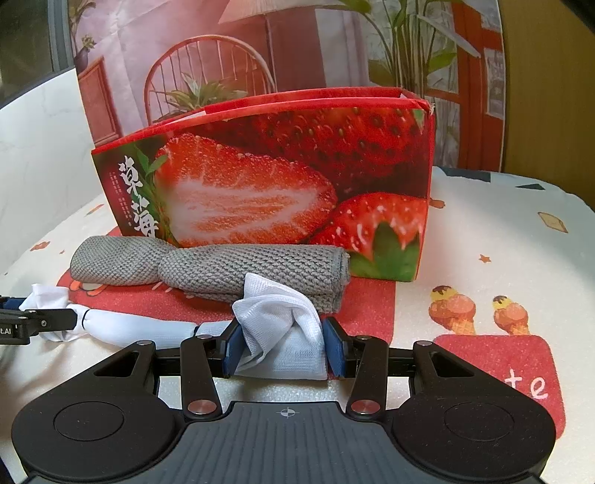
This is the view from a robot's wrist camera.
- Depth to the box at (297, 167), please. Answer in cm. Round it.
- 17 centimeters
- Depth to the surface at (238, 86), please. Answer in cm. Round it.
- 56 centimeters
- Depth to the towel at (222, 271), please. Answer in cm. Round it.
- 19 centimeters
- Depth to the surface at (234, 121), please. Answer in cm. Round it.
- 16 centimeters
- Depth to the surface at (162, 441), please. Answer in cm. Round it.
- 4 centimeters
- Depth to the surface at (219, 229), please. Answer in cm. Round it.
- 23 centimeters
